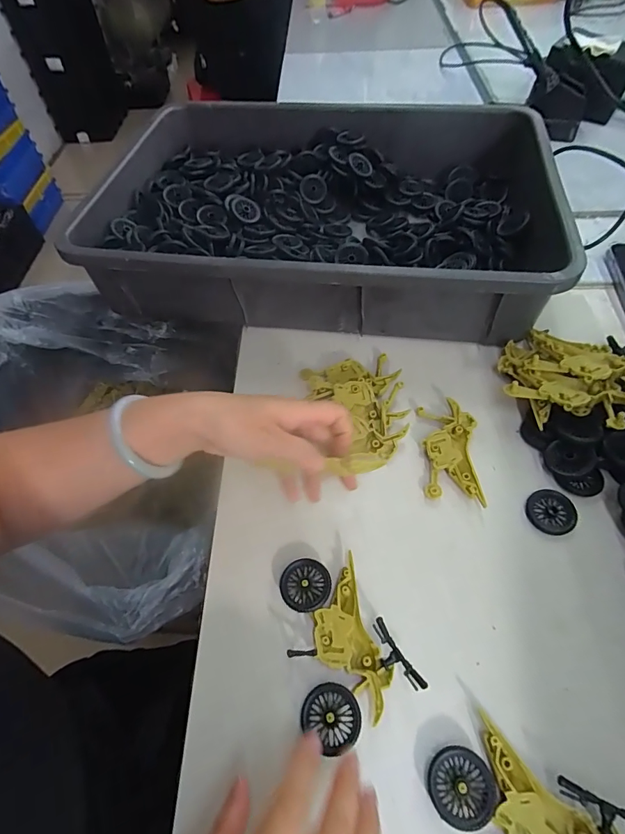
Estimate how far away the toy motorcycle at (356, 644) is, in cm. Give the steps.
Endpoints: (284, 569), (376, 725)
Real span ≈ 12.7 cm
Apparent span = √((376 - 284)² + (725 - 569)²) = 181 px
Focal length ≈ 420 px
Depth = focal length × real span / apparent span = 420 × 12.7 / 181 = 29.5 cm
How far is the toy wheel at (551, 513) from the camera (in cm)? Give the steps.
Endpoints: (525, 512), (577, 512)
Real span ≈ 4.3 cm
Apparent span = 577 - 525 = 52 px
Depth = focal length × real span / apparent span = 420 × 4.3 / 52 = 34.7 cm
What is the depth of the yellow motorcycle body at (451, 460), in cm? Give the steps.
Endpoints: (418, 407), (485, 507)
Real span ≈ 10.7 cm
Apparent span = √((485 - 418)² + (507 - 407)²) = 120 px
Depth = focal length × real span / apparent span = 420 × 10.7 / 120 = 37.5 cm
